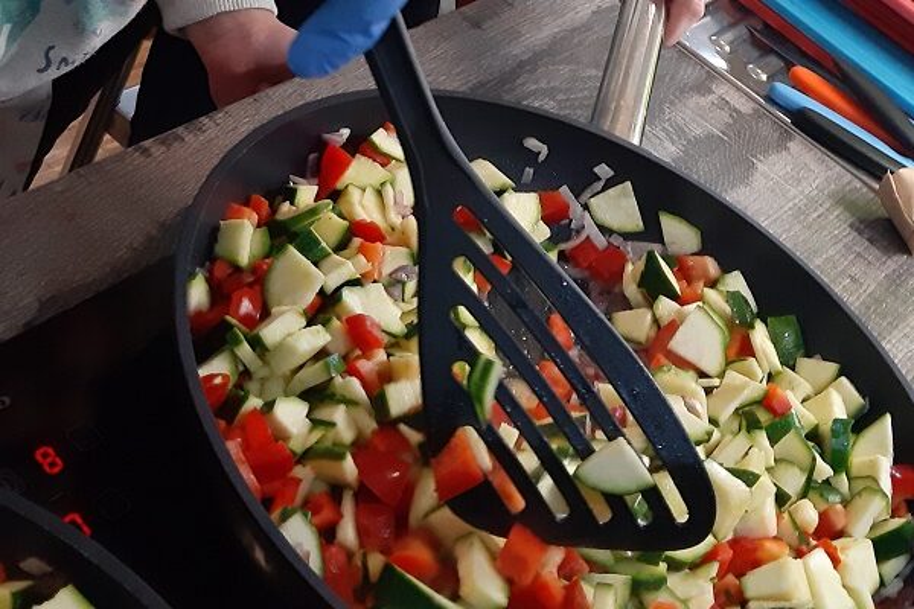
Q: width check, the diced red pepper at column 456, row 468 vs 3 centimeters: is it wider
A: No.
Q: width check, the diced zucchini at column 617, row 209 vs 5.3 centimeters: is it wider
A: No.
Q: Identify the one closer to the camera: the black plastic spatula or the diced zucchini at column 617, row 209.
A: Should be the black plastic spatula.
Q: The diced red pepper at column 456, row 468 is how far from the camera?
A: It's about 58.7 centimeters away.
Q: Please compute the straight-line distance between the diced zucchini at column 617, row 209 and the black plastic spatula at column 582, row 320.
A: Just about 15.8 centimeters.
